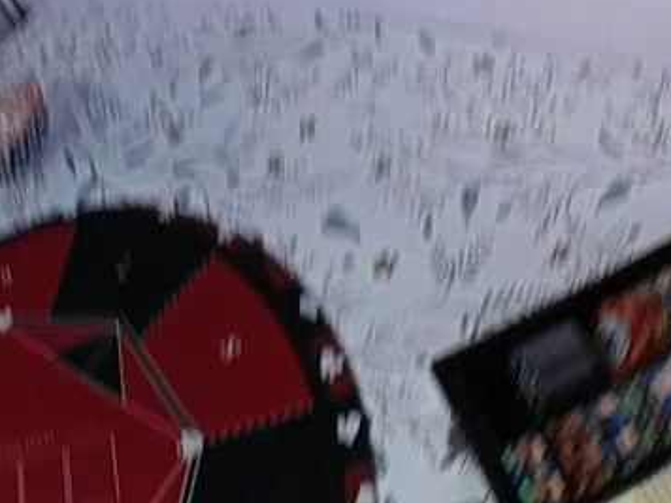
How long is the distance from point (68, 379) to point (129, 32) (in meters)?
0.409

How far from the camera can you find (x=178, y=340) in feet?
1.306

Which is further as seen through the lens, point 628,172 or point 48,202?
point 48,202

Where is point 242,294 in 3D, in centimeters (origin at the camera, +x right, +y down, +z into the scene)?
(-6.0, 2.8, 40.7)

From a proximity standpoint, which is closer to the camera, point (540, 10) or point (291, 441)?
point (291, 441)

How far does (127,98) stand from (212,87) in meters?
0.090

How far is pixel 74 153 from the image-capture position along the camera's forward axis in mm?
544

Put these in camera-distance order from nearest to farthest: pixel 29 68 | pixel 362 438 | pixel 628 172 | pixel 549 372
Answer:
pixel 549 372, pixel 362 438, pixel 628 172, pixel 29 68

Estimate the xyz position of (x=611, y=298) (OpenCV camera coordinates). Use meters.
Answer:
(0.146, 0.023, 0.318)

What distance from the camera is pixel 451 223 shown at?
403 mm

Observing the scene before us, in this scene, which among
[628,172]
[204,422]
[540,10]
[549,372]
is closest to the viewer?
[549,372]

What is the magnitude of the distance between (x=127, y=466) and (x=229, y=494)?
0.229ft

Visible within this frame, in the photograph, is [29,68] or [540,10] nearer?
[540,10]

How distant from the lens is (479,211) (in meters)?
0.403

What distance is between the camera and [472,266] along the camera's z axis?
0.381 metres

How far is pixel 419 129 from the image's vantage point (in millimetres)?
457

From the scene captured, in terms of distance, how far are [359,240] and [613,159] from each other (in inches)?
7.12

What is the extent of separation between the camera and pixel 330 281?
39.9 centimetres

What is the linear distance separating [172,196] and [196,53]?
0.181 m

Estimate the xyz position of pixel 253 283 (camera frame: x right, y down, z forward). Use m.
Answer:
(-0.053, 0.021, 0.410)

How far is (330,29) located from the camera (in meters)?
0.553

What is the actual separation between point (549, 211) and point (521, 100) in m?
0.104

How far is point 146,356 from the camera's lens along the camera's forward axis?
39.7 centimetres
